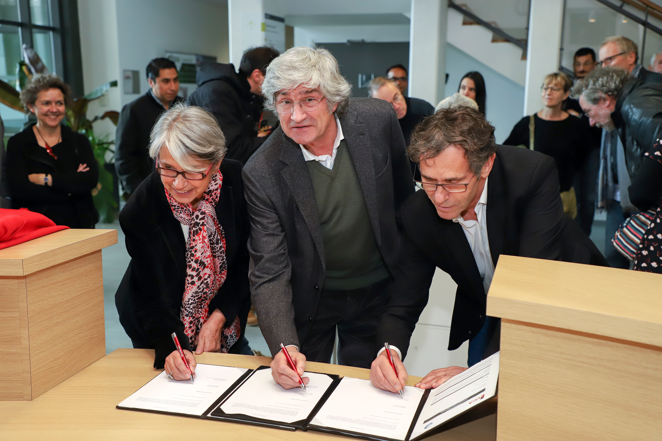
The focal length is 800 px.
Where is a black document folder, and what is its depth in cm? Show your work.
Pixel: (267, 420)
Edge pixels: (208, 414), (333, 390)
Apparent size = sqrt((333 - 208)**2 + (414 - 390)**2) = 127 px
Real size ~ 30.6 cm
Distance from the camera = focal length * real size / apparent size = 800 * 30.6 / 127 = 192.8 cm
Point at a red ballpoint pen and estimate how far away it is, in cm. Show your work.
Pixel: (392, 364)
Edge pixels: (385, 343), (403, 397)
Apparent size = sqrt((403 - 385)**2 + (397 - 343)**2) = 57 px
Real size ~ 14.8 cm
Distance from the camera = focal length * real size / apparent size = 800 * 14.8 / 57 = 207.7 cm
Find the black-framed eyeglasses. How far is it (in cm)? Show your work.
Pixel: (443, 186)
Edge pixels: (416, 185), (466, 186)
Apparent size = sqrt((466 - 416)**2 + (186 - 185)**2) = 50 px
Real size ~ 13.2 cm
Distance from the camera = focal length * real size / apparent size = 800 * 13.2 / 50 = 211.2 cm
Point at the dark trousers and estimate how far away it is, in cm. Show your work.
Pixel: (347, 325)
Edge pixels: (318, 361), (388, 278)
Apparent size = sqrt((388 - 318)**2 + (361 - 278)**2) = 109 px
Real size ~ 35.4 cm
Distance from the camera = focal length * real size / apparent size = 800 * 35.4 / 109 = 259.8 cm
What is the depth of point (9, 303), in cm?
201.6
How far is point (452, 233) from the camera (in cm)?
223.9
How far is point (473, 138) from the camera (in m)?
2.066
